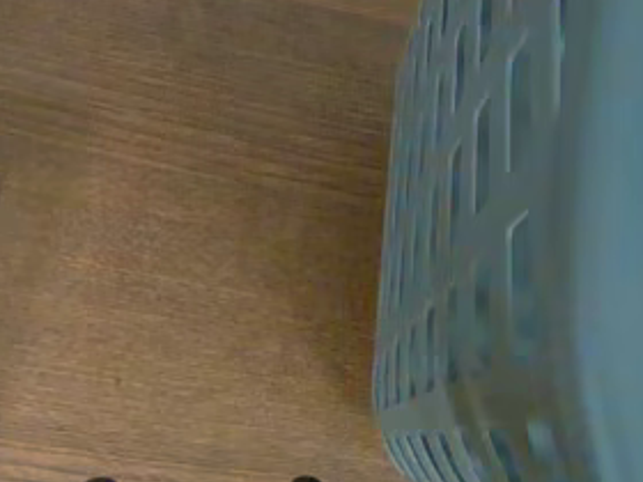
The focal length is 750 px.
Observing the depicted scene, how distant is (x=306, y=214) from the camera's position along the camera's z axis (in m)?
0.357

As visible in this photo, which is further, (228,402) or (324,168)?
(324,168)

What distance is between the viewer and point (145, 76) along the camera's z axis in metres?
0.365

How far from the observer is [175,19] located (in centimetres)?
37.7

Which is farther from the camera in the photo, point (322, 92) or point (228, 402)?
point (322, 92)

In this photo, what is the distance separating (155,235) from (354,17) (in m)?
0.157

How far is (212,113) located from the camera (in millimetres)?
365

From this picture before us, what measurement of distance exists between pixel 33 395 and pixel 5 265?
0.200ft

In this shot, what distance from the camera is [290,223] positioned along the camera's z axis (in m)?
0.355

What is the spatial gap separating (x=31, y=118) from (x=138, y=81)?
0.056m

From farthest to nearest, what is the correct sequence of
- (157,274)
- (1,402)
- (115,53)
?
(115,53) > (157,274) > (1,402)

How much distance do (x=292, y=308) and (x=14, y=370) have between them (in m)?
0.127

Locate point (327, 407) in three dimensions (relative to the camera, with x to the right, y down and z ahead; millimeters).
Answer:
(2, 74, 332)

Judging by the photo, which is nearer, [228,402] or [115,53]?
[228,402]

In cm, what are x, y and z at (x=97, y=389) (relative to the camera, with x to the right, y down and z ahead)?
(-9.8, 6.5, 31.6)

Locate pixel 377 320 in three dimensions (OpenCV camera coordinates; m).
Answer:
(0.022, 0.033, 0.315)

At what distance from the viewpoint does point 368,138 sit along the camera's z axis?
37.5 centimetres

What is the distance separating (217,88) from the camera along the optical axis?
0.370 m

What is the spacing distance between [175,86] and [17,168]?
3.43 inches

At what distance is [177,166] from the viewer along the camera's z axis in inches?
13.91

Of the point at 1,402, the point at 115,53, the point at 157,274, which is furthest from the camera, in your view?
the point at 115,53

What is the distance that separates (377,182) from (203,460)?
0.507 feet

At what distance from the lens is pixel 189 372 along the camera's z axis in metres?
0.325
